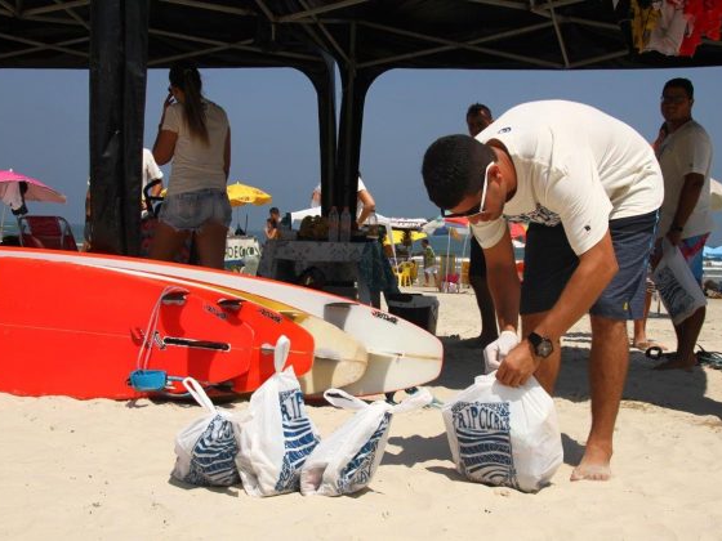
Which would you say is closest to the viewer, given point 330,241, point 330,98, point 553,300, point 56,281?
point 553,300

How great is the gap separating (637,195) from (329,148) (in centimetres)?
552

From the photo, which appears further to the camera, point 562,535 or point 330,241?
point 330,241

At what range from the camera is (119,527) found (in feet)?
7.36

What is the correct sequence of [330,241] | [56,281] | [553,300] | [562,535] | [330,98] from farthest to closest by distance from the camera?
[330,98] → [330,241] → [56,281] → [553,300] → [562,535]

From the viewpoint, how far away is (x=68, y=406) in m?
3.58

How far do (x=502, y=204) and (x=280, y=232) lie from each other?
472 cm

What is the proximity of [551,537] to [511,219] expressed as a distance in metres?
1.16

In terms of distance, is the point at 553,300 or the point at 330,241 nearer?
the point at 553,300

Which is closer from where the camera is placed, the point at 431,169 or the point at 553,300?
the point at 431,169

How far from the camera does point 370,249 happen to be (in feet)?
21.3

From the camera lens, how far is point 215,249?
528cm

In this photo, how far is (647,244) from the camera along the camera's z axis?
3024 mm

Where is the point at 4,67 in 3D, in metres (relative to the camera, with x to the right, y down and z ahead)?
(-3.52, -2.01, 8.26)

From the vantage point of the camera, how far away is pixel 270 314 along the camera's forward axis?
3.91m

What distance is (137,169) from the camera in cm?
442

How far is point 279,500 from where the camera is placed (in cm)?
255

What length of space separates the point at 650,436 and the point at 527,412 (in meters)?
1.24

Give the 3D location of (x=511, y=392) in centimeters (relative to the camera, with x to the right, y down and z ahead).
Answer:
(49, 40, 271)

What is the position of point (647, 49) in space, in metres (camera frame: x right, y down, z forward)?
(1.85, -1.42, 5.35)

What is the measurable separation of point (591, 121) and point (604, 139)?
3.0 inches

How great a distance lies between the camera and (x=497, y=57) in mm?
7797

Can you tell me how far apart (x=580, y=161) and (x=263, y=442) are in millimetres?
1306
